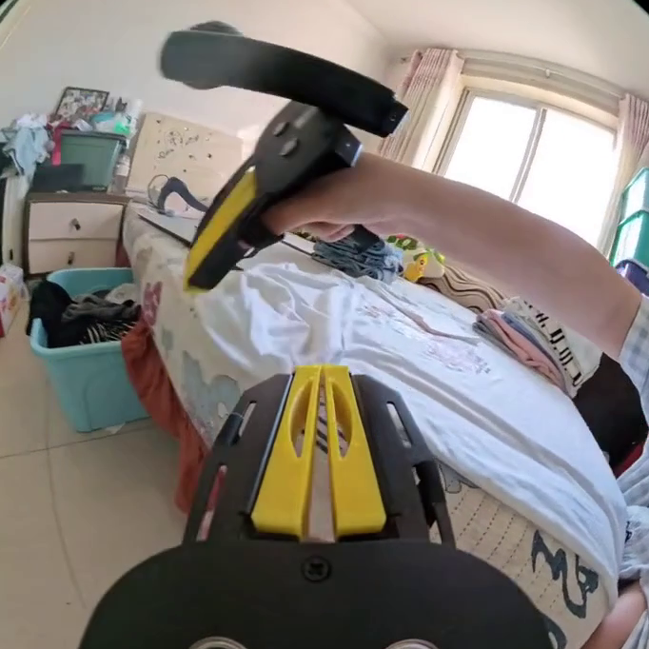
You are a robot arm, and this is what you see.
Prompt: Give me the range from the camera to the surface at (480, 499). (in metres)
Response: approximately 0.155 metres

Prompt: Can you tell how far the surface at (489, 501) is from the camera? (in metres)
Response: approximately 0.153 metres

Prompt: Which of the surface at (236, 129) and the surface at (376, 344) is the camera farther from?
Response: the surface at (236, 129)

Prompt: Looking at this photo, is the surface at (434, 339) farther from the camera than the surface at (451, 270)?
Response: no

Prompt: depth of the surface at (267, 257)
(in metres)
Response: approximately 0.708 metres

